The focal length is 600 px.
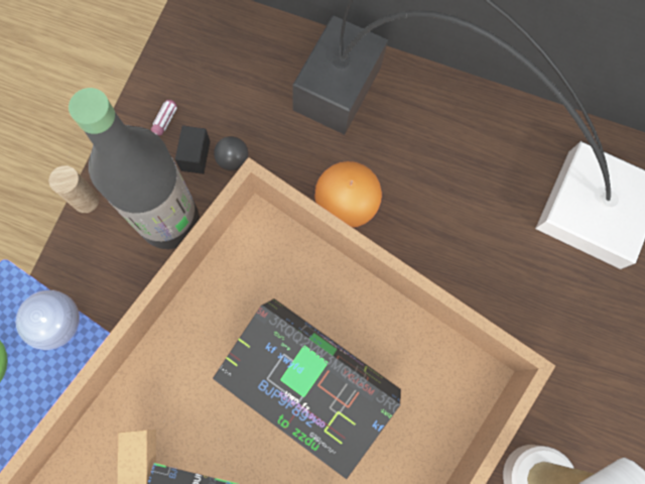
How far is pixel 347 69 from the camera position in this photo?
2.363ft

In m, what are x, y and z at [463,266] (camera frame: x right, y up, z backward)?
(0.171, -0.030, -0.738)

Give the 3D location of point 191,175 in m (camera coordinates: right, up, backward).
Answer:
(-0.165, 0.083, -0.751)

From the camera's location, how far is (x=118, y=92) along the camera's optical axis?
164.4 centimetres

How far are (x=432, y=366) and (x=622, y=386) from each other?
220 millimetres

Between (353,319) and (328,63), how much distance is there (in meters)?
0.308

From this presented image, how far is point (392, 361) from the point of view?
70.3 cm

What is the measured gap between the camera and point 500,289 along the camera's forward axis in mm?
733

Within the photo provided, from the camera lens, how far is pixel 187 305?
0.708m

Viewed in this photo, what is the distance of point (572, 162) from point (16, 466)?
0.705 metres

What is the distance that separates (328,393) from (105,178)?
0.998ft

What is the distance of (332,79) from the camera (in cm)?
71.6

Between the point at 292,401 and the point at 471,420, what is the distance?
0.704ft

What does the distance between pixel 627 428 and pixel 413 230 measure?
329mm

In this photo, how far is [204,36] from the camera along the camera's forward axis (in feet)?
2.628

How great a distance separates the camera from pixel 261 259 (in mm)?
726

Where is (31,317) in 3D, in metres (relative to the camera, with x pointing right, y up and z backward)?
(-0.313, -0.081, -0.633)

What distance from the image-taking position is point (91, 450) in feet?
2.172
